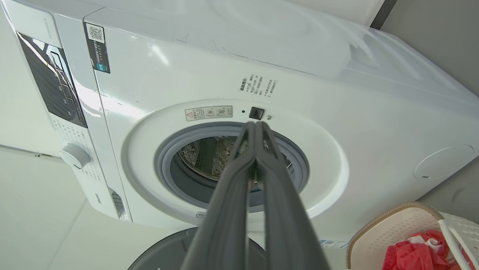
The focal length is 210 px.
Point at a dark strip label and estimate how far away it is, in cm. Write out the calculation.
Position in the image: (97, 48)
Edges: (93, 24), (102, 71)
Span in pixels = sqrt((102 - 93)^2 + (71 - 24)^2) = 48 px
Real span: about 6.4 cm
Depth = focal length * real span / span in pixels = 210 * 6.4 / 48 = 28.0 cm
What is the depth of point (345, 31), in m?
0.576
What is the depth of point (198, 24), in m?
0.318
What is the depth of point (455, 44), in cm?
51.7
